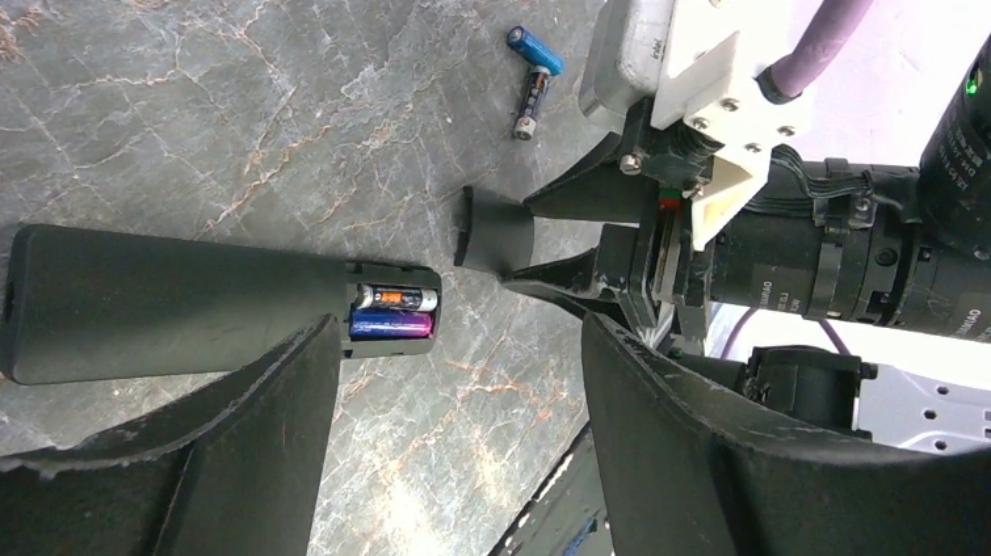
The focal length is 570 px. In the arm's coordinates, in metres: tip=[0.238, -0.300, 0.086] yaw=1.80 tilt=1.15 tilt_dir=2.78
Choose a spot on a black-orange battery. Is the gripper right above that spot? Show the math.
Black-orange battery: at (410, 299)
Going straight down, the gripper lands at: (288, 307)
Error right in the picture ≈ 0.048 m
Error up in the picture ≈ 0.000 m
Picture right, in the arm's axes = (cos(yaw), sin(yaw)) = (cos(1.80), sin(1.80)) = (-0.227, 0.974)
Picture up, in the arm's axes = (-sin(yaw), cos(yaw)) = (-0.974, -0.227)
Move = error right × picture right + error up × picture up = 0.048 × (-0.227, 0.974) + 0.000 × (-0.974, -0.227) = (-0.011, 0.047) m
New position = tip + move = (0.238, -0.300) + (-0.011, 0.047) = (0.227, -0.253) m
Length of the move = √((-0.011)² + 0.047²) = 0.048 m
Lined up (within 0.02 m)? 0.048 ≥ 0.02, so no
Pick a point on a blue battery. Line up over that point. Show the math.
Blue battery: at (521, 38)
Going straight down, the gripper lands at: (288, 307)
Error right in the picture ≈ 0.129 m
Error up in the picture ≈ 0.125 m
Picture right, in the arm's axes = (cos(yaw), sin(yaw)) = (cos(1.80), sin(1.80)) = (-0.227, 0.974)
Picture up, in the arm's axes = (-sin(yaw), cos(yaw)) = (-0.974, -0.227)
Move = error right × picture right + error up × picture up = 0.129 × (-0.227, 0.974) + 0.125 × (-0.974, -0.227) = (-0.151, 0.097) m
New position = tip + move = (0.238, -0.300) + (-0.151, 0.097) = (0.087, -0.203) m
Length of the move = √((-0.151)² + 0.097²) = 0.179 m
Lined up before moving (within 0.02 m)? 0.179 ≥ 0.02, so no
